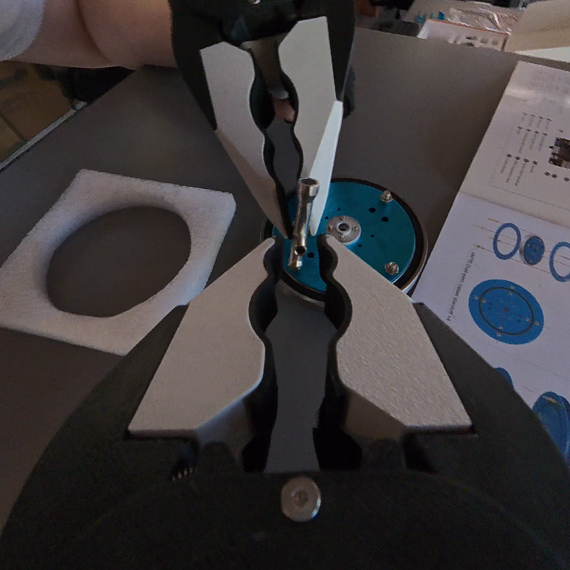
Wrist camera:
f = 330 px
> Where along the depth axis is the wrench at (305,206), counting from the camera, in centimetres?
The camera is 14.6 centimetres from the wrench at (305,206).
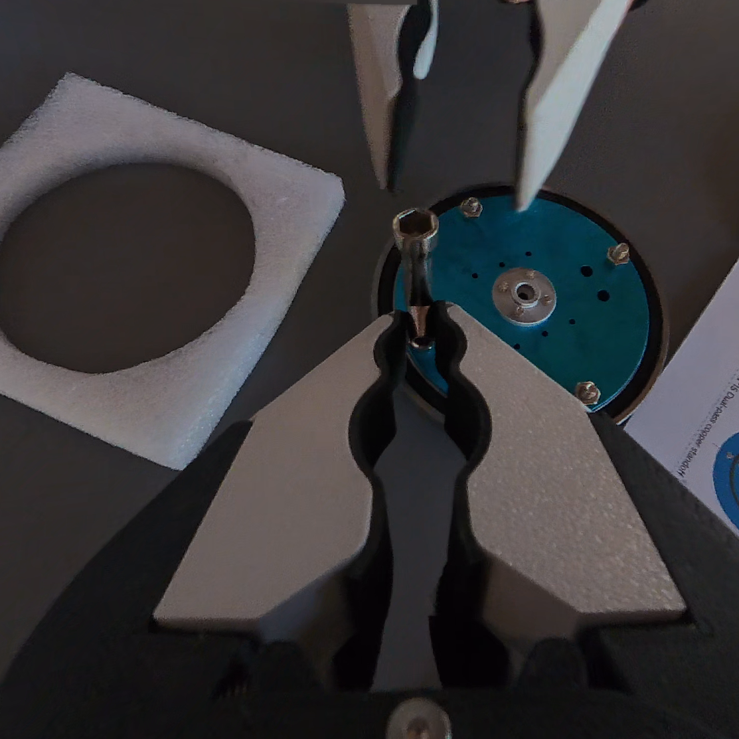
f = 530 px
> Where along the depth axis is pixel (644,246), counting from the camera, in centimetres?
The camera is 19.8 centimetres from pixel (644,246).
